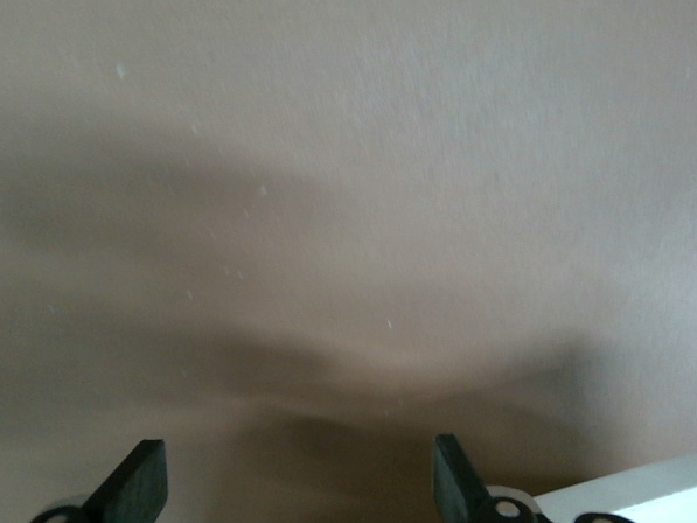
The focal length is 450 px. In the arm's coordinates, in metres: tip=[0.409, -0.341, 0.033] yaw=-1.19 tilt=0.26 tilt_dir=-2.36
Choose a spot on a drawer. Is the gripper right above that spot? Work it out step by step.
Drawer: at (631, 500)
Going straight down, the gripper lands at: (297, 386)
Gap right in the image ~ 0.114 m
Gap up in the image ~ -0.014 m
Image right, in the arm's axes = (cos(yaw), sin(yaw)) = (cos(-1.19), sin(-1.19)) = (0.372, -0.928)
Image up, in the arm's axes = (-sin(yaw), cos(yaw)) = (0.928, 0.372)
Move = gap right * image right + gap up * image up = 0.114 * (0.372, -0.928) + (-0.014) * (0.928, 0.372) = (0.029, -0.111) m
Target = tip + move = (0.409, -0.341) + (0.029, -0.111) = (0.438, -0.452) m
Length of the move = sqrt(0.029**2 + (-0.111)**2) = 0.115 m
Lined up (within 0.02 m)? 0.115 >= 0.02, so no
